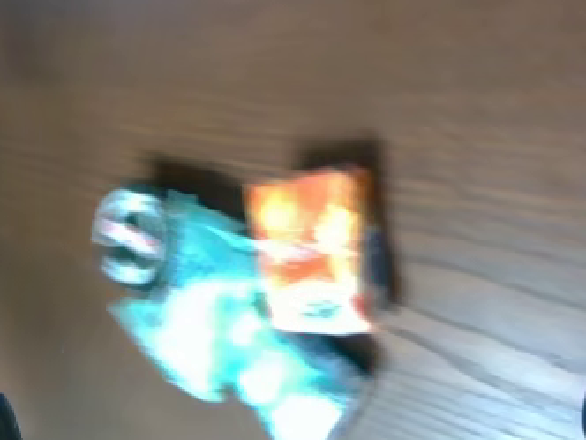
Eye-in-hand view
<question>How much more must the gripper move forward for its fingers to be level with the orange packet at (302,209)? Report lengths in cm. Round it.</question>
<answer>~17 centimeters</answer>
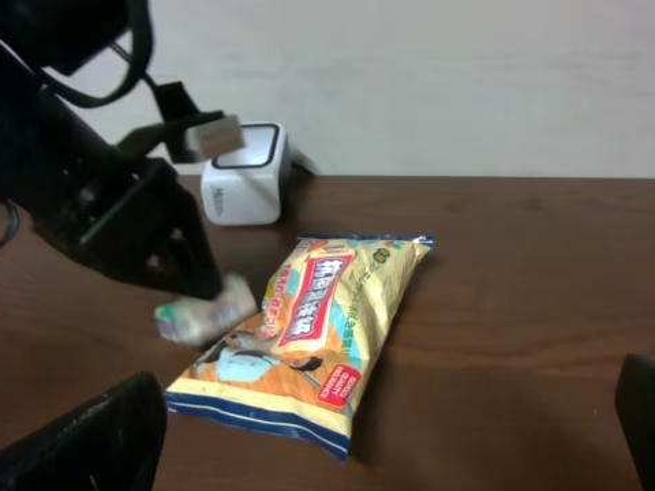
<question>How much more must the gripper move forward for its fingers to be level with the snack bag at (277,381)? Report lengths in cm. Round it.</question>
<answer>~13 centimeters</answer>
